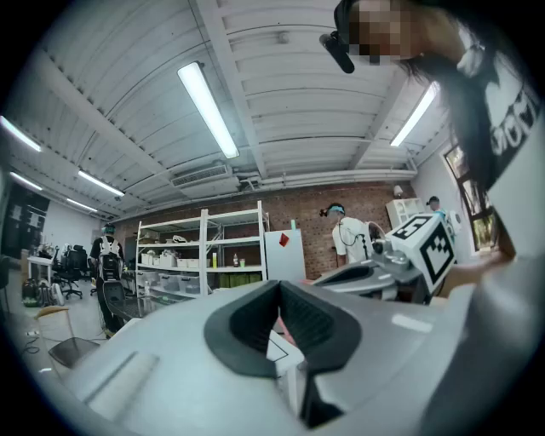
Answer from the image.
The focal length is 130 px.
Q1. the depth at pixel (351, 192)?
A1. 260.7 centimetres.

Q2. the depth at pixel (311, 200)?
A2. 264.9 centimetres.

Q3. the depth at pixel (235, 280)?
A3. 193.9 centimetres.

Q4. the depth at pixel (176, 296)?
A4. 177.0 centimetres.

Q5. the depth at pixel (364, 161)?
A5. 251.1 centimetres.

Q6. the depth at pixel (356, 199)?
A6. 255.5 centimetres.

